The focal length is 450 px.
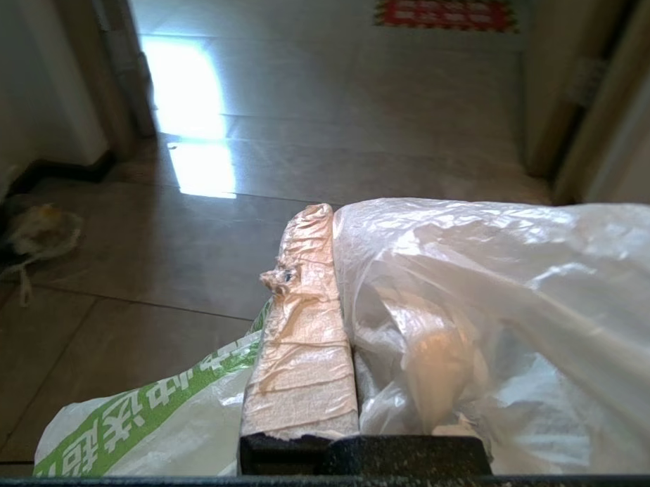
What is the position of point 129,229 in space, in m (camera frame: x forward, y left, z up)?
(1.059, 0.471, 0.034)

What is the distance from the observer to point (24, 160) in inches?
44.45

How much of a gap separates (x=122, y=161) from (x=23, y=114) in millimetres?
261

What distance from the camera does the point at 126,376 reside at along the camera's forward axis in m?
0.793

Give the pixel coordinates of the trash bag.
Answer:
(513, 287)

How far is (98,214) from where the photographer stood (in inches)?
43.11

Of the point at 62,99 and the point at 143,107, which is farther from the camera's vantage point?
the point at 143,107

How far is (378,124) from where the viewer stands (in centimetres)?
140.2

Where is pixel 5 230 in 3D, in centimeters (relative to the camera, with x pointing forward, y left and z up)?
(90.5, 66.9, 2.8)

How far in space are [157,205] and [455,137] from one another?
85.9cm

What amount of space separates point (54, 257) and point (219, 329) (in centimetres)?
45.1

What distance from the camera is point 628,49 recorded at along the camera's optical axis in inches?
34.67

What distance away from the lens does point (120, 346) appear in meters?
0.834

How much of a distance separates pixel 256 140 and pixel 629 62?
896mm

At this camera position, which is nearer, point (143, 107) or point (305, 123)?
point (143, 107)

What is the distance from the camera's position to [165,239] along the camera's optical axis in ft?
3.391

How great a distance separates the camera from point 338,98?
1.520 metres

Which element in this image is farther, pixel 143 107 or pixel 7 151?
pixel 143 107
